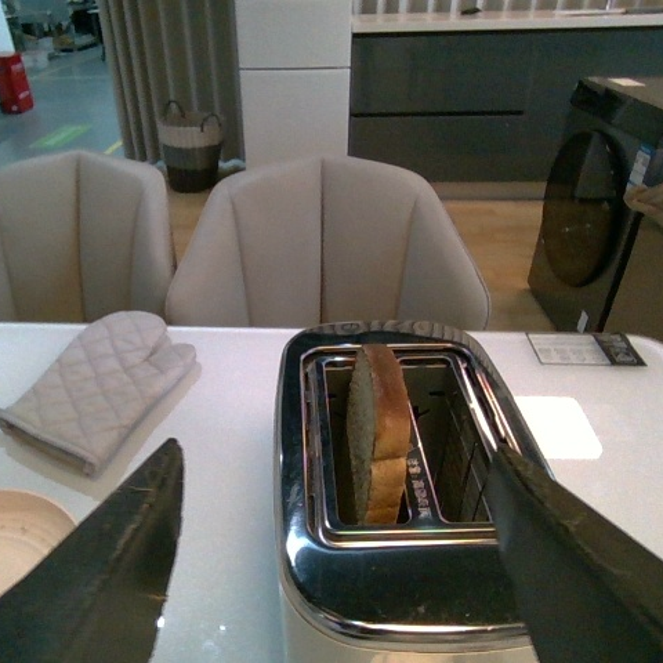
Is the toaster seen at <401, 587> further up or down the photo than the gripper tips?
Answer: Down.
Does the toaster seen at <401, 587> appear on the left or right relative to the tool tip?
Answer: Right.
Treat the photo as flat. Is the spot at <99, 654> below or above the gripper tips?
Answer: Below.
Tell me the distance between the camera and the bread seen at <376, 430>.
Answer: Roughly 0.288 m.
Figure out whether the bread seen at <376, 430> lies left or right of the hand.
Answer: Right.
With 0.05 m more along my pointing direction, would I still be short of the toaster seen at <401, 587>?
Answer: Yes.
